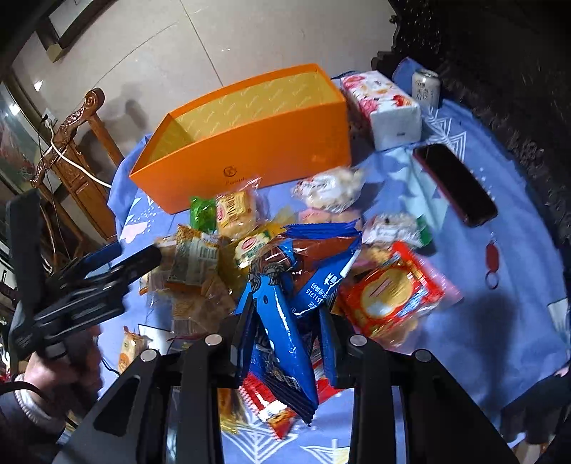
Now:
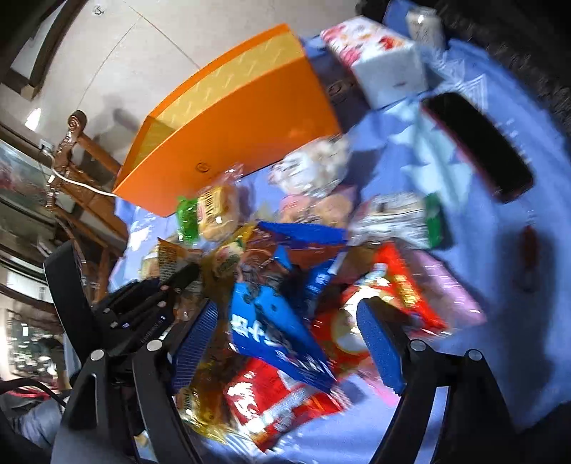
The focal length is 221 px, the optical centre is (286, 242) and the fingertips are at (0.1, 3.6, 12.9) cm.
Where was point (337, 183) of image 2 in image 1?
[351, 203]
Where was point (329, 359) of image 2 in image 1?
[358, 325]
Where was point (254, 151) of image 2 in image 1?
[273, 169]
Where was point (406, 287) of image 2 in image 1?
[416, 270]
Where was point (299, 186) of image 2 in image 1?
[324, 201]
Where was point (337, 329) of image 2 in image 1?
[365, 301]
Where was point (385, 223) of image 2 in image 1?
[391, 230]
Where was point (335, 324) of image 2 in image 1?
[364, 296]
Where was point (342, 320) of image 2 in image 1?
[369, 293]
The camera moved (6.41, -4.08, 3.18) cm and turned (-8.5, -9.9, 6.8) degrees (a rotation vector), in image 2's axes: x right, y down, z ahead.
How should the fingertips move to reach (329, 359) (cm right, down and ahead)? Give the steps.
Same point in image 1: (358, 325)
Lens distortion: large, but it has little effect on this depth
With the camera's turn undone = (358, 325) rotated by (8.5, 9.9, -6.8) degrees = (407, 283)
Shift in x = 407 - 329 = 78 px
Pixels from centre = 407 - 286 = 121 px
Depth = (focal length * move right - pixels from centre * move ahead) / shift = (221 * 6.41 - 121 * 3.18) / 78 = (1416.61 - 384.78) / 78 = 1031.83 / 78 = 13.2 cm
Right of the camera ~ 3.0 cm
Down from the camera ~ 7.9 cm
Offset = (right, down, depth) - fingertips = (3.0, 7.9, 13.2) - (0.1, 3.6, 12.9) = (2.9, 4.3, 0.3) cm
Would closing now pinch that exact spot? no
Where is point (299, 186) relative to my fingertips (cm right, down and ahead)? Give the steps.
Same point in image 1: (324, 201)
Lens distortion: small
With the camera's turn undone = (324, 201) rotated by (8.5, 9.9, -6.8) degrees = (360, 156)
Shift in x = 360 - 299 = 61 px
Pixels from centre = 360 - 286 = 74 px
Depth = (focal length * move right - pixels from centre * move ahead) / shift = (221 * 6.41 - 74 * 3.18) / 61 = (1416.61 - 235.32) / 61 = 1181.29 / 61 = 19.4 cm
Right of the camera ~ 1.2 cm
Down from the camera ~ -5.1 cm
Offset = (right, down, depth) - fingertips = (1.2, -5.1, 19.4) - (0.1, 3.6, 12.9) = (1.1, -8.7, 6.5) cm
Would closing now pinch that exact spot? no
